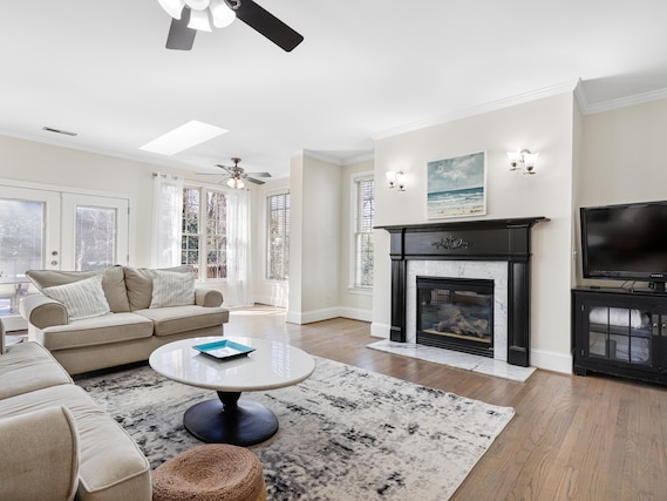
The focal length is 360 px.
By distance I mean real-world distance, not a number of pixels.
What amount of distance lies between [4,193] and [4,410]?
14.8ft

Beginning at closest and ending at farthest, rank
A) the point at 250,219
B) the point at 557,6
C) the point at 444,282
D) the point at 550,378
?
the point at 557,6 → the point at 550,378 → the point at 444,282 → the point at 250,219

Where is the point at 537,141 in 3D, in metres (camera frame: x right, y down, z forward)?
(2.03, -1.09, 3.57)

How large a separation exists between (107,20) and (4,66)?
4.73 ft

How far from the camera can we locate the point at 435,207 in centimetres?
423

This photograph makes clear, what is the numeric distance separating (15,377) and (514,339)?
391 centimetres

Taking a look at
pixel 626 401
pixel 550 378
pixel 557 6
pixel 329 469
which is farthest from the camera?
pixel 550 378

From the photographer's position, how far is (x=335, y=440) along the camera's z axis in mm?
2168

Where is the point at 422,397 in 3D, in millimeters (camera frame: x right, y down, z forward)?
(701, 1151, 2823)

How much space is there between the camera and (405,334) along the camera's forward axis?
4445 mm

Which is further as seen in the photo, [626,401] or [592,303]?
[592,303]

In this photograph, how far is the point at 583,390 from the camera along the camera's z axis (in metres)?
3.02

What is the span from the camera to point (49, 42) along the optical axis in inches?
109

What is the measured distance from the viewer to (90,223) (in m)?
5.47

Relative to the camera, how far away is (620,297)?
10.4ft

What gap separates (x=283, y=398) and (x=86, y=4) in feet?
9.87

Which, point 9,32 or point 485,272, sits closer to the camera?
point 9,32

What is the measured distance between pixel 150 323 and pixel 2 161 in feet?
11.1

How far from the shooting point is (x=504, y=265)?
371cm

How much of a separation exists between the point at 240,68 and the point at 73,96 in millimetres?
1966

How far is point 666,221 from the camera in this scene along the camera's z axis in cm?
309

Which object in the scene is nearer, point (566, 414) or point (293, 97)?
point (566, 414)

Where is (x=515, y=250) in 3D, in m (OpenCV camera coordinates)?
(1.83, 0.00, 3.60)
